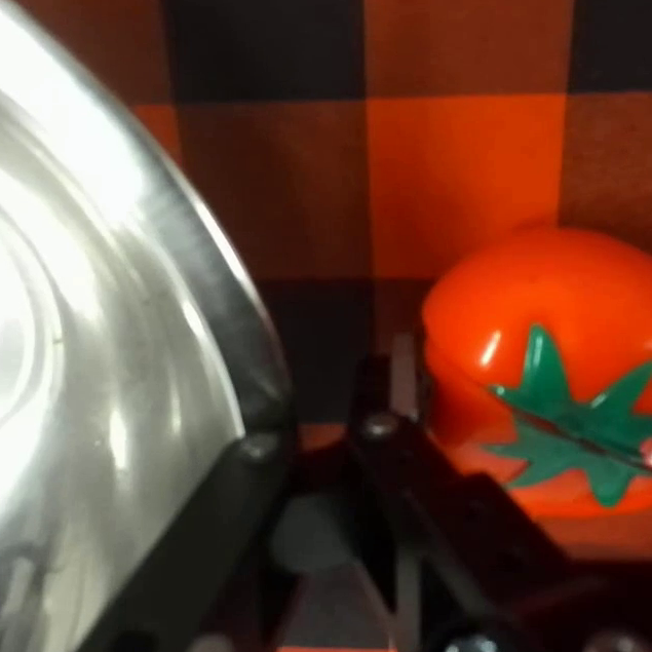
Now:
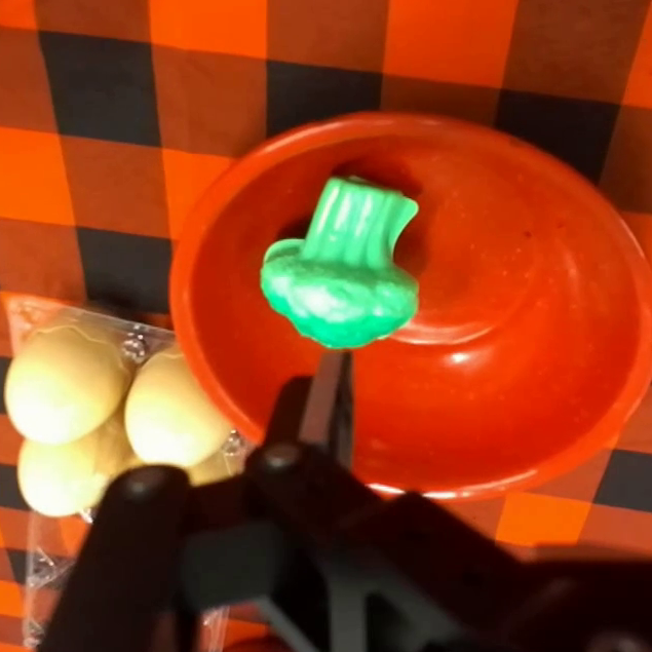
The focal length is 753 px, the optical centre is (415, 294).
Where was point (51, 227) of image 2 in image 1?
out of view
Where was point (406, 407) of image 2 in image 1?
out of view
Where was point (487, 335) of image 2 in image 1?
out of view
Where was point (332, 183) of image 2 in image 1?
out of view
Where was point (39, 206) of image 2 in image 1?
out of view
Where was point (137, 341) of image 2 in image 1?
out of view
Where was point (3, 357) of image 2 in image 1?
out of view
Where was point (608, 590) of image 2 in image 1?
on the gripper
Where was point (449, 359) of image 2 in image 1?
out of view
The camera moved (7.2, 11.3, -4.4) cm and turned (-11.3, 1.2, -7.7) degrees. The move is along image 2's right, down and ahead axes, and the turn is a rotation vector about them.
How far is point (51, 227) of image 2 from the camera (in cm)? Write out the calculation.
In image 1: out of view, so can't triangulate
Estimated depth ≈ 30.8 cm
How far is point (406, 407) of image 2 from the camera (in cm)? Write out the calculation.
In image 1: out of view, so can't triangulate
Estimated depth ≈ 30.9 cm
